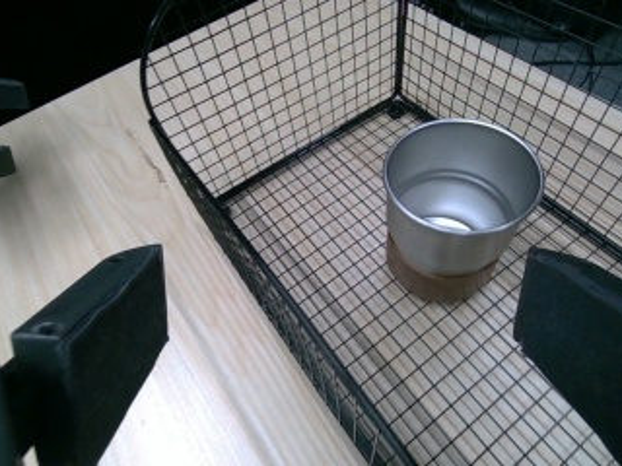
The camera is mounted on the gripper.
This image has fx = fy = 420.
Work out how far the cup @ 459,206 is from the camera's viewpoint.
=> 27.7 centimetres.
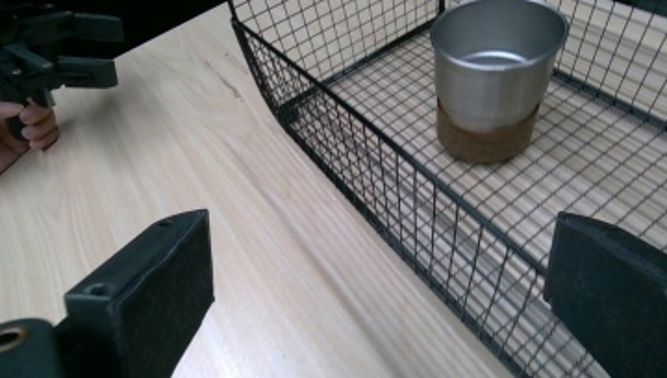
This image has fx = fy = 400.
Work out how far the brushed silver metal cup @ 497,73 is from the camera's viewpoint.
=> 22.3 centimetres.
